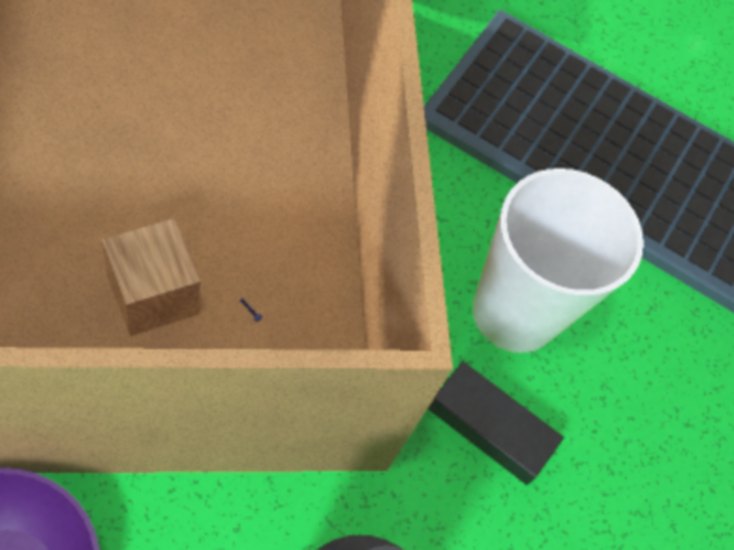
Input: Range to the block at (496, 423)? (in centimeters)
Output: Roughly 62.9 centimeters
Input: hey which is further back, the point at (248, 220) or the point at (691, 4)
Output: The point at (691, 4)
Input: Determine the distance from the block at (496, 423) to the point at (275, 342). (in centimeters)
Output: Roughly 15.1 centimeters
